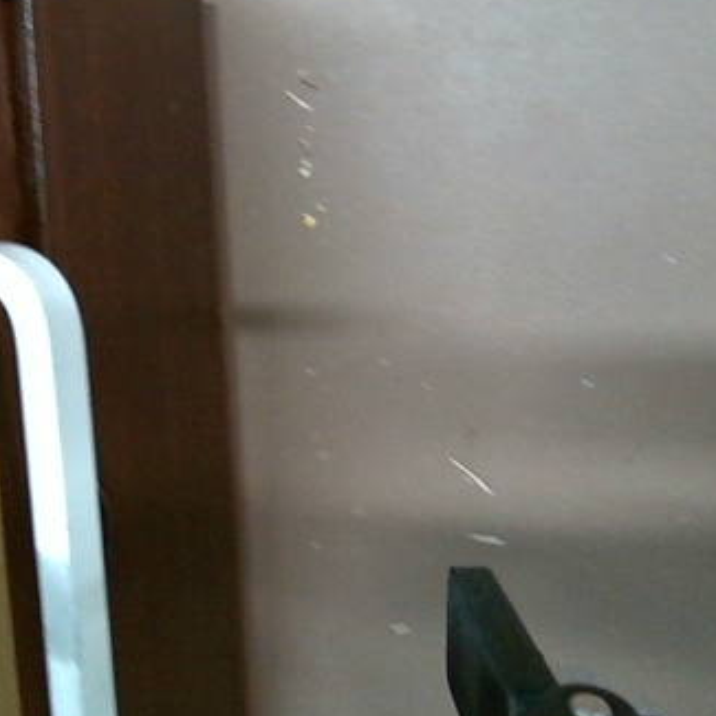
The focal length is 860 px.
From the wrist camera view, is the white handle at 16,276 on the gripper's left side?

yes

